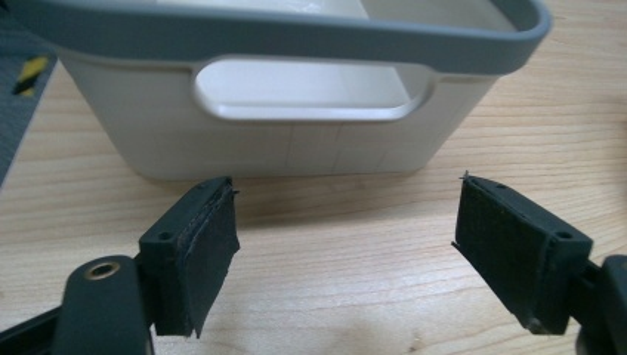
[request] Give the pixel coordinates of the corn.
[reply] Corn not visible
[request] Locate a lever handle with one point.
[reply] No lever handle in view
